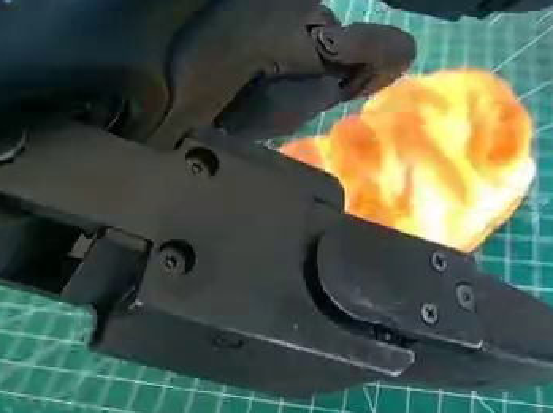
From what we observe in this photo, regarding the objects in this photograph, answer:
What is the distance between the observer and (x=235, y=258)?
7.3cm

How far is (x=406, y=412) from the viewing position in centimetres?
19.0

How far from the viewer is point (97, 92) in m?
0.07

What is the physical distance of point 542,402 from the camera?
182 millimetres

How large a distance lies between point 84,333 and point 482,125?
0.506ft

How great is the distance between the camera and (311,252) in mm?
79

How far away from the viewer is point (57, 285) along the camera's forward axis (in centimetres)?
7.4

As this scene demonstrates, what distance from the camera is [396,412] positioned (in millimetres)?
190

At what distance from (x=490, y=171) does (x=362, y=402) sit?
0.08 metres

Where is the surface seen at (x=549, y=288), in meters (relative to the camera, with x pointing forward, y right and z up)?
(0.201, 0.091, -0.028)

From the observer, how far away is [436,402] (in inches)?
7.44

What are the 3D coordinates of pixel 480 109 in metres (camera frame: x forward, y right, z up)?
(0.189, 0.064, 0.030)

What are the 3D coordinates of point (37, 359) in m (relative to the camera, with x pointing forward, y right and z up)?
(0.228, -0.082, -0.053)

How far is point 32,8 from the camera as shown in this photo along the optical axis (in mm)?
56

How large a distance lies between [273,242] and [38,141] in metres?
0.03

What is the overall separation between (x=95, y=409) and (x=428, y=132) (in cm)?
13.9

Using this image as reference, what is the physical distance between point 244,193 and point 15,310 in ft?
0.63
